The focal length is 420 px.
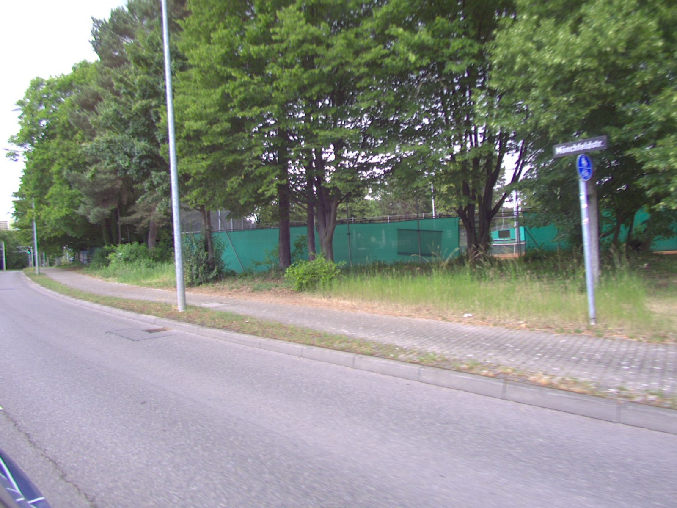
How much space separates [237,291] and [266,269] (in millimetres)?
4762

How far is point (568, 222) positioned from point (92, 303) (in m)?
13.6

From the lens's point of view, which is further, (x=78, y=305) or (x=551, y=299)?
(x=78, y=305)

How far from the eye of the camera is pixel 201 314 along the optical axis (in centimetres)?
960

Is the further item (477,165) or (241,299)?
(477,165)

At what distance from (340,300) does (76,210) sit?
24532 mm

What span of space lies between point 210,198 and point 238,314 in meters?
7.07

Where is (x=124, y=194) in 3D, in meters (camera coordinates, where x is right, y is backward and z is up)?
(-16.58, -32.63, 4.51)

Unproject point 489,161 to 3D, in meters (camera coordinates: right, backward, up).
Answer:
(5.02, -14.04, 3.00)

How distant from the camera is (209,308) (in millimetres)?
10388

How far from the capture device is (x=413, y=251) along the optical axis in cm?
1828

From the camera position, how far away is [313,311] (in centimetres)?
950

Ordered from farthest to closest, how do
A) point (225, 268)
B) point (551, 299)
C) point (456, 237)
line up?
point (456, 237) > point (225, 268) > point (551, 299)

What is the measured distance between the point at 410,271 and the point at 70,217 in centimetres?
2499

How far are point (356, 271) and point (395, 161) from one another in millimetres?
5449

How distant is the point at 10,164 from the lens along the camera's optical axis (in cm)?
3100

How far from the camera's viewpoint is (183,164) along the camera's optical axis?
12548mm

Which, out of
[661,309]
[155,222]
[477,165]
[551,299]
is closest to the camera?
[661,309]

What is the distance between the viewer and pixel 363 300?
32.8 feet

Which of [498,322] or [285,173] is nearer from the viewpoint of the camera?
[498,322]

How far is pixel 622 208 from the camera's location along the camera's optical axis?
40.2 feet

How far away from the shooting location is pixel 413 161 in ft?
41.4

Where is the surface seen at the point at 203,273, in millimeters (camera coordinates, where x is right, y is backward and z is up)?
(-5040, -15712, -717)
